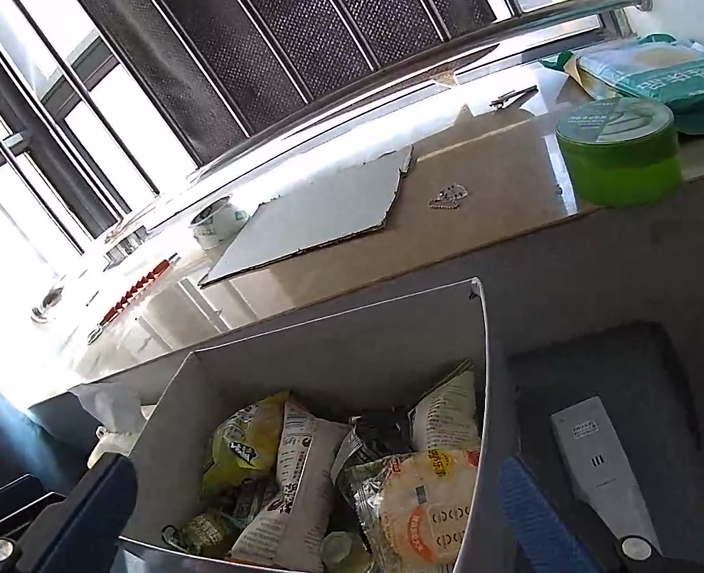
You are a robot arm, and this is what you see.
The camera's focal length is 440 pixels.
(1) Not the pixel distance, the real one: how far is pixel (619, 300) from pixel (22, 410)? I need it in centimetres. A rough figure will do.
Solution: 84 centimetres
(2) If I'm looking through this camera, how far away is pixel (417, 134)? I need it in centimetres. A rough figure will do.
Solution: 61 centimetres
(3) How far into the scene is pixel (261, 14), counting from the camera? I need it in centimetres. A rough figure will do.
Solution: 62 centimetres
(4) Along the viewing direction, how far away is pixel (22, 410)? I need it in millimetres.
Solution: 560 millimetres
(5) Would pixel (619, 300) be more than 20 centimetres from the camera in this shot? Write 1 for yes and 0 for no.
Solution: 1
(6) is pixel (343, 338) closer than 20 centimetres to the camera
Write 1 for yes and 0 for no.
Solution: 0
